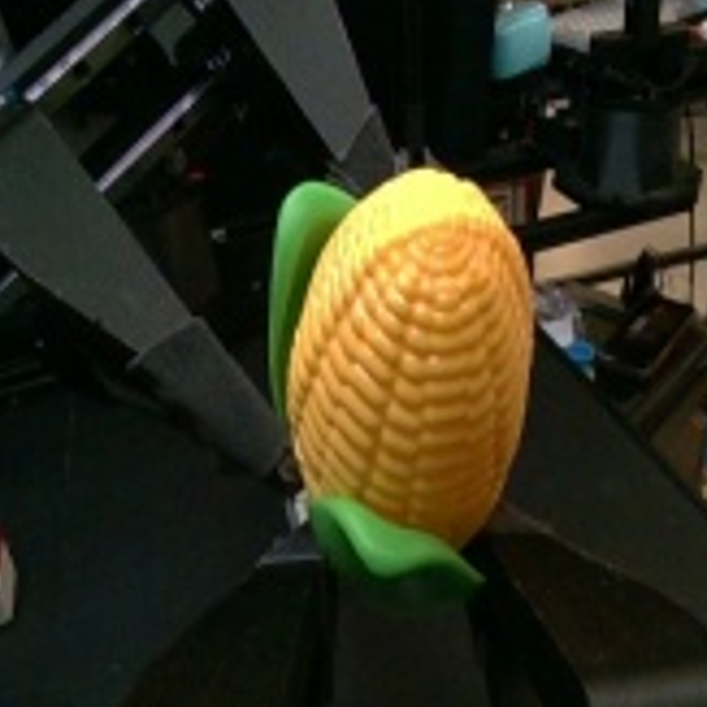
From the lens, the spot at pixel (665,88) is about 737 millimetres away.
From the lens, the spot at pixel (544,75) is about 996 millimetres away.
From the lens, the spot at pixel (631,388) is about 901 millimetres away.
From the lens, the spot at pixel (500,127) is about 1001 millimetres away.
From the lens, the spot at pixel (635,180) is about 761 millimetres away.
